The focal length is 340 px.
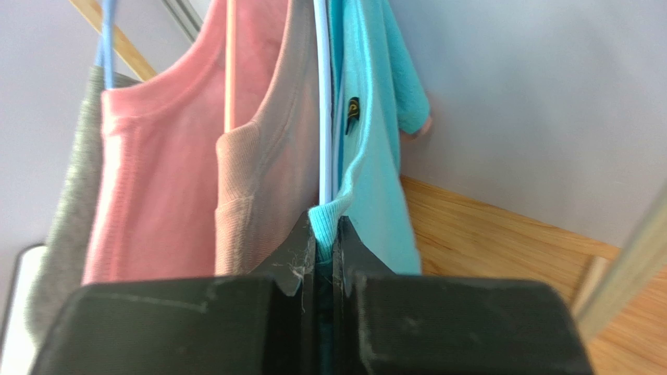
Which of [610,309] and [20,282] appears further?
[20,282]

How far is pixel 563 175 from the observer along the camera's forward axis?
0.393 m

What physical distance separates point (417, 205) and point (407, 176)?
65 mm

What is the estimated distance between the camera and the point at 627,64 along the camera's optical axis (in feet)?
0.879

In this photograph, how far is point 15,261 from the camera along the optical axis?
0.548 m

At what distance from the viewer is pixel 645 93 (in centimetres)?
27.6

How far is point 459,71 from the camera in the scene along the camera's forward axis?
0.377 m

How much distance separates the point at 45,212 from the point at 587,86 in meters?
0.770

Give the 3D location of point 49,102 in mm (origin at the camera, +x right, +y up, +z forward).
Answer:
(-435, 130, 516)

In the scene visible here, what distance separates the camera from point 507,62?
1.090ft

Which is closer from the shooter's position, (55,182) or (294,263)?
(294,263)

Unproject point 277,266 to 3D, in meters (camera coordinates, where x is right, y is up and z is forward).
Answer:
(-0.014, -0.021, 0.089)

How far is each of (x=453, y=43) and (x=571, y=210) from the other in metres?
0.263

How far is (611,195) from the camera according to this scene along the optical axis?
0.372 meters

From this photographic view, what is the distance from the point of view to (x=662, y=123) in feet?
0.933

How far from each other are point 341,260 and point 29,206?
0.667 meters

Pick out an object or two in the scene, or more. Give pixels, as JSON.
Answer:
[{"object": "turquoise t-shirt", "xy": [374, 167]}, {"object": "thin light-blue hanger", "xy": [323, 101]}]
